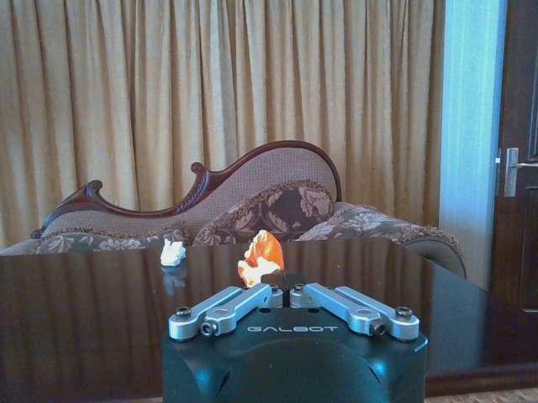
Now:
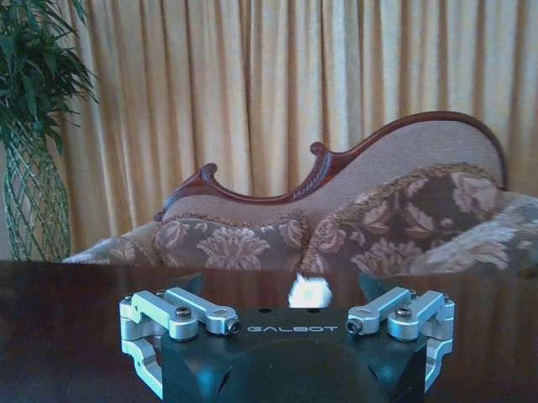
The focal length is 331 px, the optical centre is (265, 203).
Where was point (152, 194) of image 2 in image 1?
[25, 212]
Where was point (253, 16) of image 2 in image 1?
[137, 45]
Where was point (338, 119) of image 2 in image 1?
[216, 143]
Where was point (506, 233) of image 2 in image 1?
[329, 229]
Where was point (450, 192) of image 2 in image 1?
[298, 202]
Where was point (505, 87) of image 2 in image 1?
[341, 124]
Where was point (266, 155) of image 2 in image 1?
[151, 173]
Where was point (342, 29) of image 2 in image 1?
[218, 67]
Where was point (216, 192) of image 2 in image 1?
[101, 208]
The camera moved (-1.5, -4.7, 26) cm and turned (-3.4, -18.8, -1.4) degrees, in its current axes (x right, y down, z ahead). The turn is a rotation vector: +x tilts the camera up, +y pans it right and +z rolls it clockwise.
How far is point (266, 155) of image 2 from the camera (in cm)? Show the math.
Match in image 1: (151, 173)
Lens distortion: small
With the camera's turn undone = (151, 173) rotated by (3.4, 18.8, 1.4) degrees = (264, 154)
Disparity in x = 264 − 266 = -2 px, too small to triangulate
Depth by eye ≈ 220.3 cm
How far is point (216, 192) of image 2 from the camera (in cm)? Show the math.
Match in image 1: (101, 208)
Lens distortion: small
With the camera's turn undone = (101, 208) rotated by (3.4, 18.8, 1.4) degrees = (221, 186)
Disparity in y = 186 − 192 = -6 px, too small to triangulate
Depth by eye ≈ 172.4 cm
